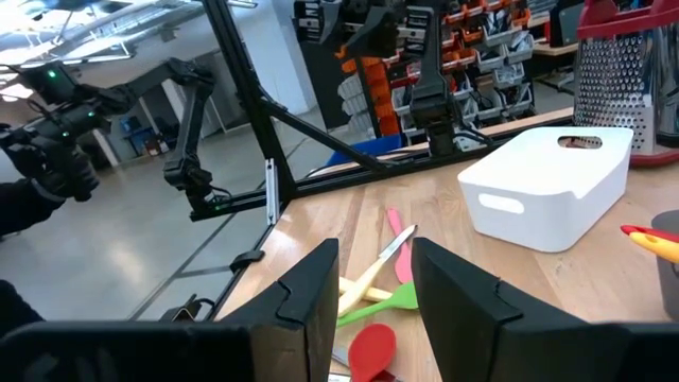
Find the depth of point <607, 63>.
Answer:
0.47 m
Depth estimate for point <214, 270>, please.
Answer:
2.40 m
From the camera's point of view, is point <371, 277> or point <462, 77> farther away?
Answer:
point <462, 77>
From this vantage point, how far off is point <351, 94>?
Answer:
2.66 m
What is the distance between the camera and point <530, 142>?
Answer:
0.51 m
